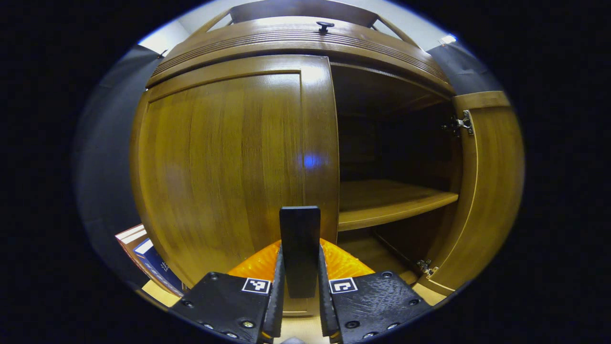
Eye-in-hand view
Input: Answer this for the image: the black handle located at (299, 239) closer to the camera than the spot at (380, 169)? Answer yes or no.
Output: yes
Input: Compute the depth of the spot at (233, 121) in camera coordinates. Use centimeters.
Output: 12.0 cm
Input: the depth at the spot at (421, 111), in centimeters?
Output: 24.6 cm
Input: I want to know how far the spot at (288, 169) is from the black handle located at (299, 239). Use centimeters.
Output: 6.7 cm
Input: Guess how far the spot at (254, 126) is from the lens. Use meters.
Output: 0.122 m
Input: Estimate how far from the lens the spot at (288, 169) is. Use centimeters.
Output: 13.0 cm
